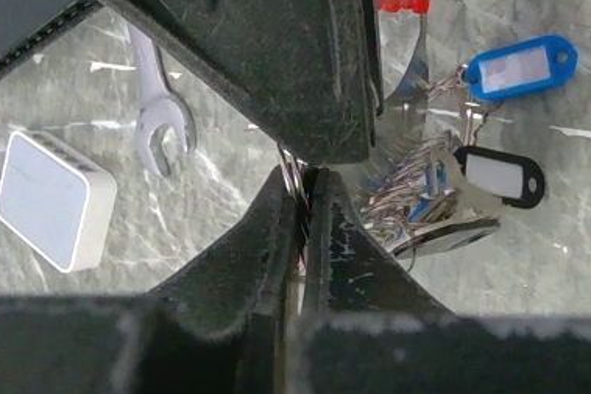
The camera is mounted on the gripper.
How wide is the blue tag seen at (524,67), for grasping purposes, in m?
0.021 m
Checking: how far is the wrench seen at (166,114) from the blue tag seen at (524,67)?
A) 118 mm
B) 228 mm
B
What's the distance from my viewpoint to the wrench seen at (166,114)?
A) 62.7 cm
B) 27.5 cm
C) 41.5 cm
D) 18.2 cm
C
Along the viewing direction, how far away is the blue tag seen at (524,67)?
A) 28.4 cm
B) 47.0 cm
A
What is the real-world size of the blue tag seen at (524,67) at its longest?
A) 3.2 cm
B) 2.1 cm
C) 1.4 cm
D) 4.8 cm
D
